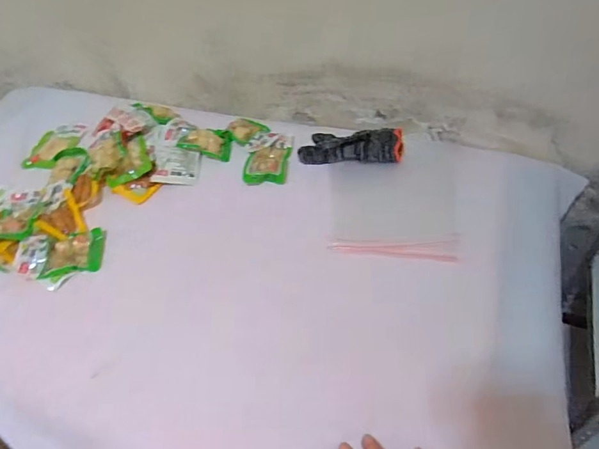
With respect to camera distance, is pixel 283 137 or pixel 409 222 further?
pixel 283 137

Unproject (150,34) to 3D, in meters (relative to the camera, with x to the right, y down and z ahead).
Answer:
(-0.318, -0.407, 0.914)

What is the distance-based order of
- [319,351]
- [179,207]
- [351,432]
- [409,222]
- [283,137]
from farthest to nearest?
[283,137]
[179,207]
[409,222]
[319,351]
[351,432]

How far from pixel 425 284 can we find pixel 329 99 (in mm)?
395

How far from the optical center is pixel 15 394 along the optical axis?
0.54 meters

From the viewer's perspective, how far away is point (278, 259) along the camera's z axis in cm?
60.0

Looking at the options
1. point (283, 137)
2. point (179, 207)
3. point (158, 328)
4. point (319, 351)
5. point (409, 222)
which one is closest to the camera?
point (319, 351)

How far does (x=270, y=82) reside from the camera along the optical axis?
791mm

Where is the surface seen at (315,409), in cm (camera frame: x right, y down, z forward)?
(1.8, 20.8, 48.2)

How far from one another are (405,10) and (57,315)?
26.25 inches

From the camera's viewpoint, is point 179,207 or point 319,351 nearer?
point 319,351

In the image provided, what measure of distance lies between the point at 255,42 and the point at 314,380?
568 mm

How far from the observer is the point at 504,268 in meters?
0.57

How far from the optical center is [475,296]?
545 millimetres

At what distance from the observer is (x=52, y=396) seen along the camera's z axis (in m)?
0.54

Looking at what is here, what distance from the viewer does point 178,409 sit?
514 millimetres

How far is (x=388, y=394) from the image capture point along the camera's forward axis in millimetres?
466

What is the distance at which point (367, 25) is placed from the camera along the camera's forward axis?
26.32 inches

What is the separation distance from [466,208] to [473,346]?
0.762 feet

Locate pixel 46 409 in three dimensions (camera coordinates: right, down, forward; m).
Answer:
(-0.314, 0.230, 0.531)

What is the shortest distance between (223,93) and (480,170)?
49.9 cm

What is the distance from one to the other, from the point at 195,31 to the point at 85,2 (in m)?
0.30

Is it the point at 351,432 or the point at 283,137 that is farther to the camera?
the point at 283,137
